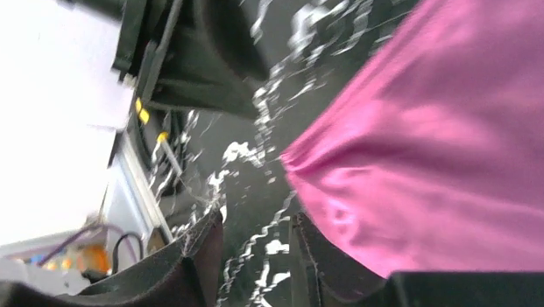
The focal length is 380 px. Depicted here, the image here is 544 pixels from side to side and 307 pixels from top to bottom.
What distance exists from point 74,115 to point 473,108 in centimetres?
55.3

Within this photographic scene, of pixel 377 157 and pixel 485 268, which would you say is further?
pixel 377 157

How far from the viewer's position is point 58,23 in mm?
465

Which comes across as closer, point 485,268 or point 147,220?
point 485,268

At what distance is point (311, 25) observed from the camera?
0.293 meters

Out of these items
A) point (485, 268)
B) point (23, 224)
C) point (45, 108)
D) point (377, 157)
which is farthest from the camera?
point (23, 224)

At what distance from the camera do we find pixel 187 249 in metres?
0.099

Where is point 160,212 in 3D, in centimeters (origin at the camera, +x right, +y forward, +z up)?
(-16.2, 55.0, -8.7)

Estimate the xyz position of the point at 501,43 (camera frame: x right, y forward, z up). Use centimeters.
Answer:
(11.6, 19.3, 5.6)

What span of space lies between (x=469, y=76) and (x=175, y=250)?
18.3 cm

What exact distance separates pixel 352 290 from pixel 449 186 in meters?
0.173

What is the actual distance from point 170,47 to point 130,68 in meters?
0.028

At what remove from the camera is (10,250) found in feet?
2.309

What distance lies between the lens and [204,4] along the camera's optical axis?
195 millimetres

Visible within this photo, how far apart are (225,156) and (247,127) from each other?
0.052 metres

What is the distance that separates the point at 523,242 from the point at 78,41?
0.521 metres

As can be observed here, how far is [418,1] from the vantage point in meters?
0.225

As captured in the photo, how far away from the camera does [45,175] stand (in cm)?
64.0

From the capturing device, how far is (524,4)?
0.184m

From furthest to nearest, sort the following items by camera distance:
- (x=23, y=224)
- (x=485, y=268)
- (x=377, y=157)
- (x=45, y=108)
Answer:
(x=23, y=224) → (x=45, y=108) → (x=377, y=157) → (x=485, y=268)

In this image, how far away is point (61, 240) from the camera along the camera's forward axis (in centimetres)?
77.4

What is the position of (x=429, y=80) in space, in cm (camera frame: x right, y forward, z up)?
(9.2, 22.3, 4.3)
